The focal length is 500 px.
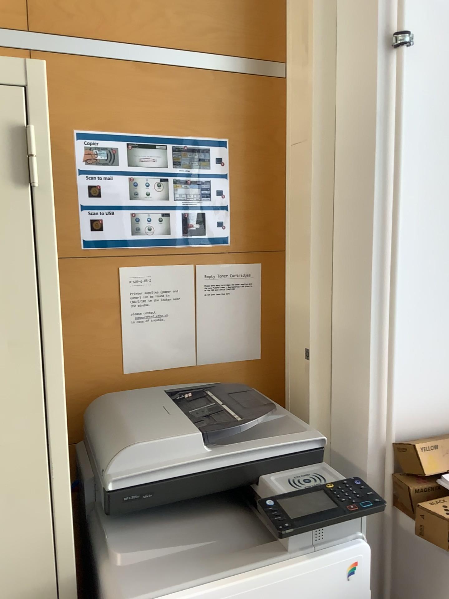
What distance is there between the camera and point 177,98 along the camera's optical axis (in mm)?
1350

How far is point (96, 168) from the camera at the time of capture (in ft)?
4.22

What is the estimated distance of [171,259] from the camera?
1.39 metres

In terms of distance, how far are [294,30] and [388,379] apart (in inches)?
35.5

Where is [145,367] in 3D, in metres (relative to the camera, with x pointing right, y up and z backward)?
(-0.22, -0.21, -1.40)

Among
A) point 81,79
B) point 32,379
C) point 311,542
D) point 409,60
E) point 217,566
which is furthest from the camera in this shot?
point 81,79

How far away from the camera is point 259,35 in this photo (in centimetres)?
142

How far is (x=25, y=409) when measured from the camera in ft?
2.64

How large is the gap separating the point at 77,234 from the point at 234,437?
2.12 feet

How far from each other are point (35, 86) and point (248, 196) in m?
0.80

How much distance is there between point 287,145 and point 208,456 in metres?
0.81

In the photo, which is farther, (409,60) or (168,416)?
(409,60)

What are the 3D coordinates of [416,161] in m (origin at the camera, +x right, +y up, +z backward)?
(0.46, 0.31, -1.19)

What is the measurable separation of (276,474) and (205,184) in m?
0.79

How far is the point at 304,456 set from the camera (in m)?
1.09

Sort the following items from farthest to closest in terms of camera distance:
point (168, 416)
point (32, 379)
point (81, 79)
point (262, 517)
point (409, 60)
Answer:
point (81, 79) → point (409, 60) → point (168, 416) → point (262, 517) → point (32, 379)

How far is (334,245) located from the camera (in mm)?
1302

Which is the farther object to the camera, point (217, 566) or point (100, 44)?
point (100, 44)

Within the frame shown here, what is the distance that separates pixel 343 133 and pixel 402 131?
0.47 ft

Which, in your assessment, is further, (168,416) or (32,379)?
(168,416)

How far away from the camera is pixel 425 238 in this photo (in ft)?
3.97

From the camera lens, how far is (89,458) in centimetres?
112

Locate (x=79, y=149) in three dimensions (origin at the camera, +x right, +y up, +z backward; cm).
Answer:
(-36, 36, -126)
